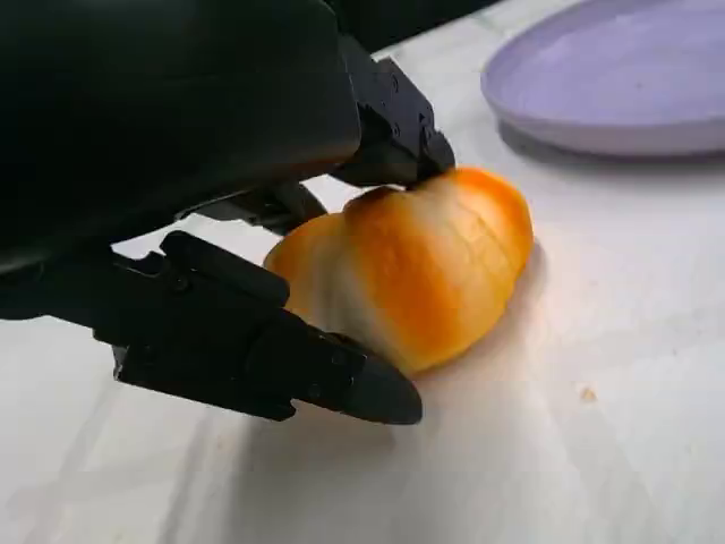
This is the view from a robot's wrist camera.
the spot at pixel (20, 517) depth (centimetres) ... 16
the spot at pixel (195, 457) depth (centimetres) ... 15
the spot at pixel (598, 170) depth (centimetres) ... 19
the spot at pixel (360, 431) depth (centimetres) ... 14
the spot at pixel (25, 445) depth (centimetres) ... 19
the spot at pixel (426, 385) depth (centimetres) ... 14
